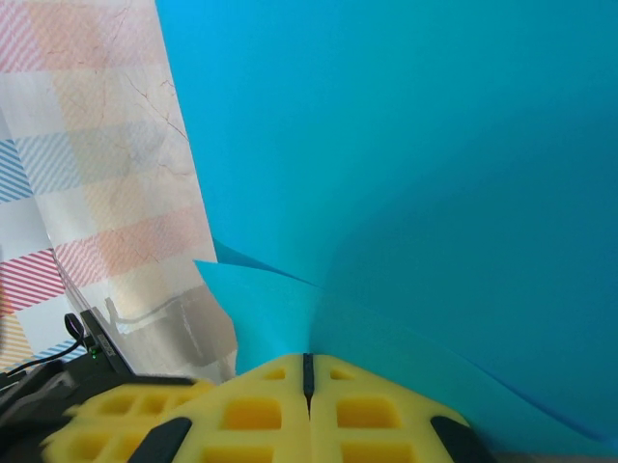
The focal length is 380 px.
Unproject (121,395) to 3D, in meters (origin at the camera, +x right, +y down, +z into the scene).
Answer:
(-0.063, 0.056, 0.130)

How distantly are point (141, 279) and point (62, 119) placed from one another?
115 mm

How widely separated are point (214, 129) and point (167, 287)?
0.340 feet

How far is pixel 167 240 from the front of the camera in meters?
0.152

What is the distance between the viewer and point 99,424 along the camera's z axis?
0.115m

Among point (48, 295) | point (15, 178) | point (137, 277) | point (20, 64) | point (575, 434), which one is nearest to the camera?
point (575, 434)

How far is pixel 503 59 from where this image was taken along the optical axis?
4.3 cm

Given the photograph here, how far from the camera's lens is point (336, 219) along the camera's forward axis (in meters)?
0.071

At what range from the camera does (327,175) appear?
69 millimetres

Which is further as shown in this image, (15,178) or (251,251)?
(15,178)

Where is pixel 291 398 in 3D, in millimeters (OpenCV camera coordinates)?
(-2, 30, 69)

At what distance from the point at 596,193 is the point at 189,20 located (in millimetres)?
86

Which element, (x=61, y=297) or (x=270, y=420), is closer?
(x=270, y=420)

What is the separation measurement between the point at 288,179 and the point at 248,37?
29 millimetres

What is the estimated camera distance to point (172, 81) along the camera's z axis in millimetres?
105

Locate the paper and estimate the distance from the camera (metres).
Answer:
(415, 164), 0.055 metres

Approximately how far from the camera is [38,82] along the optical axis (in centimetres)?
25.1

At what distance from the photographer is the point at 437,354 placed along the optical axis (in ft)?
0.208
